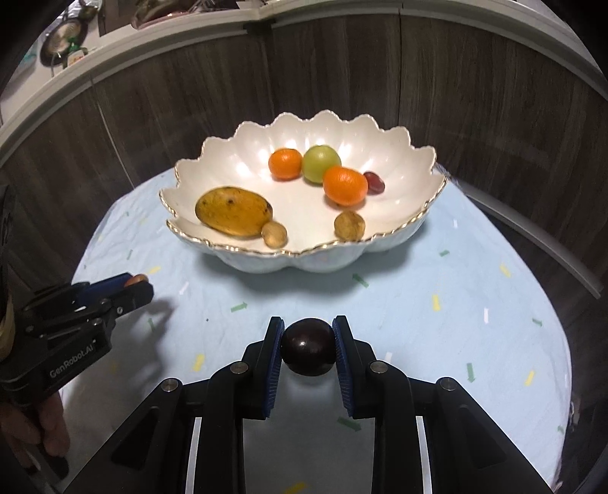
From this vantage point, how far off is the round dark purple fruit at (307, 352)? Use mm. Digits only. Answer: 103
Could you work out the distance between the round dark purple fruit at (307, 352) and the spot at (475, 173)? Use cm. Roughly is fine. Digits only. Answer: 44
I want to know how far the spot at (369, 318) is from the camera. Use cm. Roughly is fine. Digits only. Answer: 17
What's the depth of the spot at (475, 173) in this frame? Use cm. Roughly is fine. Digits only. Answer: 33
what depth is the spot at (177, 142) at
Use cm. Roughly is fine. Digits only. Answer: 44
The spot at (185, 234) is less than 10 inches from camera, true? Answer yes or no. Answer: yes
